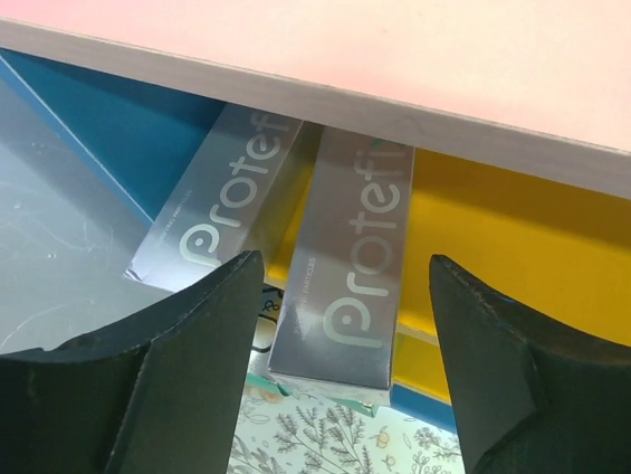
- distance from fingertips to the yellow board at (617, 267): 12.8 cm
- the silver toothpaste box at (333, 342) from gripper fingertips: 2.8 cm
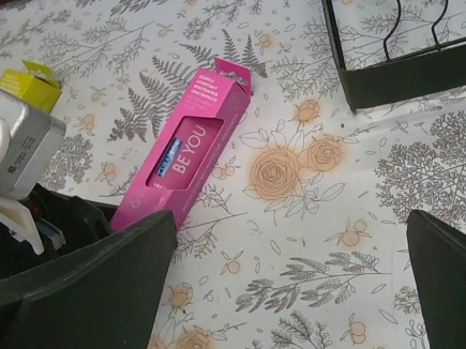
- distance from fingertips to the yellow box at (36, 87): 35.0 cm
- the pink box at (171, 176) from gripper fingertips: 19.1 cm
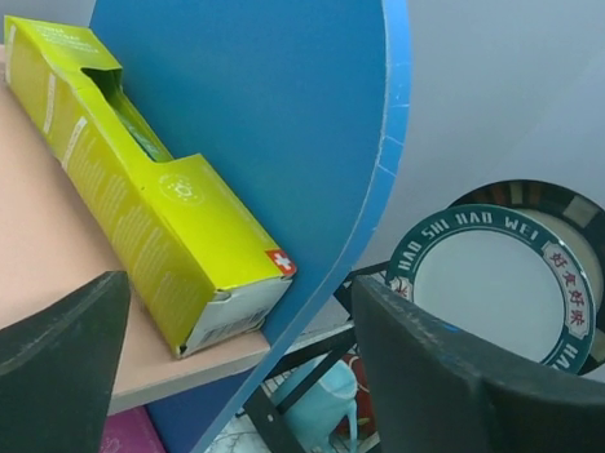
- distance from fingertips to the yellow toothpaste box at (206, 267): 1.2 cm
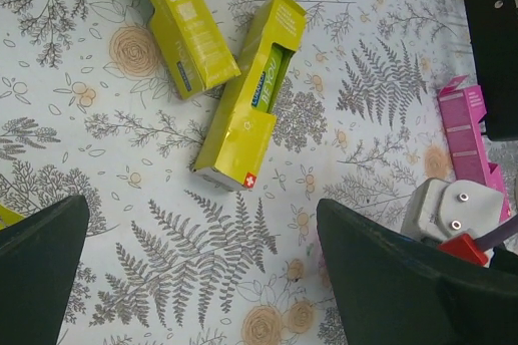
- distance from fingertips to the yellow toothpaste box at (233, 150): 13.3 cm
